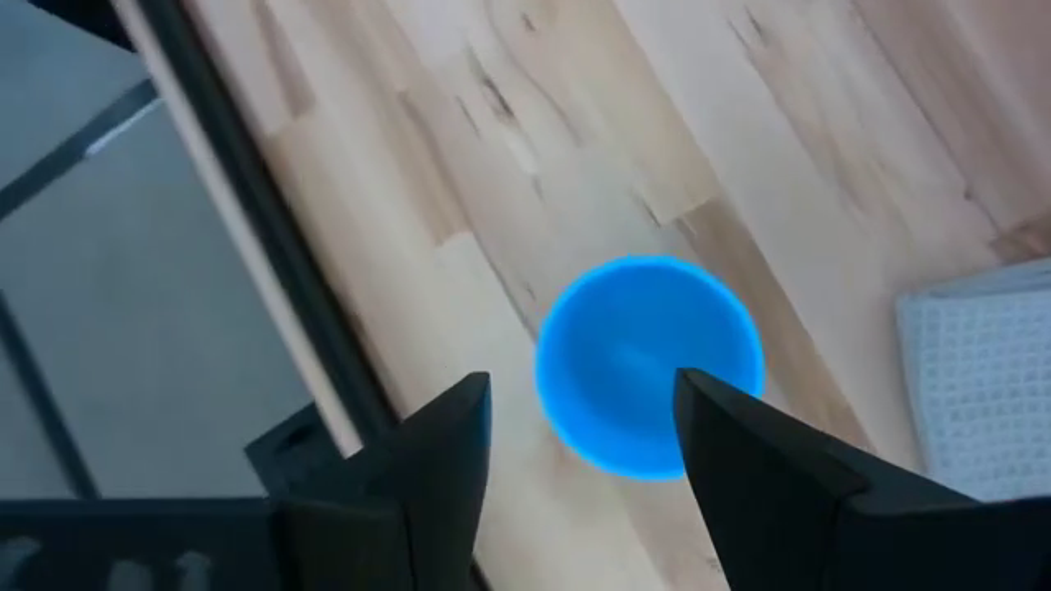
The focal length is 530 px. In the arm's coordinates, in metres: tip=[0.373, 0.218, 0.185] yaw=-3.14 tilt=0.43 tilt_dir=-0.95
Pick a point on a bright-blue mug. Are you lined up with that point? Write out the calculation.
Bright-blue mug: at (647, 319)
Where the gripper would land: (640, 336)
Gap right in the picture ≈ 0.003 m
Gap up in the picture ≈ 0.010 m
Picture right, in the arm's axes = (cos(yaw), sin(yaw)) = (cos(-3.14), sin(-3.14)) = (-1.000, -0.002)
Picture up, in the arm's axes = (-sin(yaw), cos(yaw)) = (0.002, -1.000)
Move = gap right · picture right + gap up · picture up = 0.003 · (-1.000, -0.002) + 0.010 · (0.002, -1.000) = (-0.003, -0.010) m
New position = tip + move = (0.373, 0.218) + (-0.003, -0.010) = (0.370, 0.208) m
Distance to move = √((-0.003)² + (-0.010)²) = 0.010 m
Lined up (within 0.02 m)? 0.010 < 0.02, so yes
